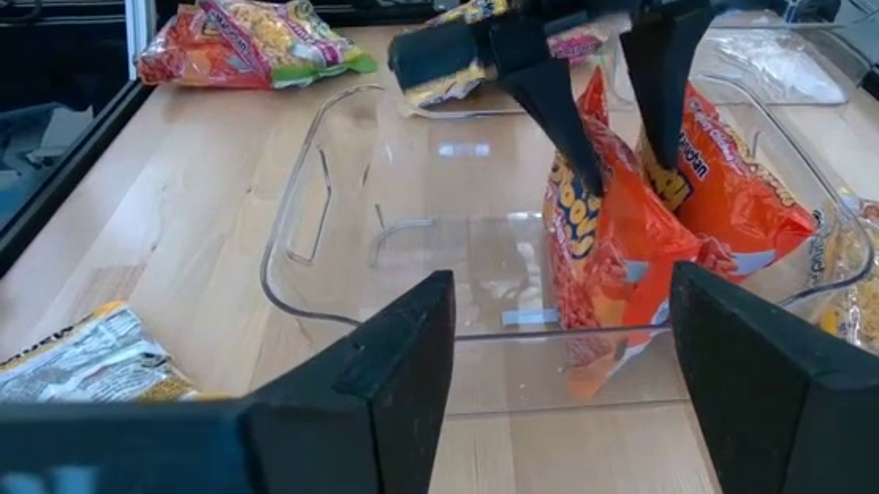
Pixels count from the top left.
Suppose this picture is shown in an ordinary, unmirrored preview. Does the red Maruchan chicken packet at (618, 239) appear on the right or left side of the yellow Maruchan packet at (100, 361)?
Answer:
right
Does moving the red Maruchan chicken packet at (618, 239) leftward, as the camera sees it, eat into the gap between it and the yellow Maruchan packet at (100, 361)?
Answer:
yes
If pixel rows were numbered from the bottom of the photo upward, which of the yellow Maruchan packet at (100, 361) or the red Maruchan chicken packet at (618, 239) would sit on a lower-numbered row?
Answer:
the yellow Maruchan packet
